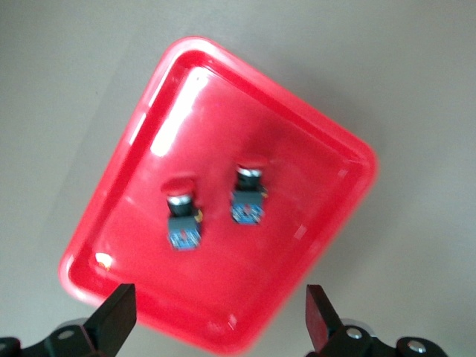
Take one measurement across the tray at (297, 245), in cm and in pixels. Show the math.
True span ~ 26.2 cm
Edge pixels: (115, 150), (303, 276)
Span in pixels = sqrt((303 - 115)**2 + (276 - 150)**2) = 226 px
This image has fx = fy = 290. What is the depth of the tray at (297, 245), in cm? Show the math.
Depth = focal length * true span / span in pixels = 290 * 26.2 / 226 = 33.6 cm
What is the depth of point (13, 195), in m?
0.34
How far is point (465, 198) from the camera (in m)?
0.38
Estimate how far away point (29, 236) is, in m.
0.35
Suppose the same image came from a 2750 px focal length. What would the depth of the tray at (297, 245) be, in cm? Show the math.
Depth = focal length * true span / span in pixels = 2750 * 26.2 / 226 = 318.8 cm
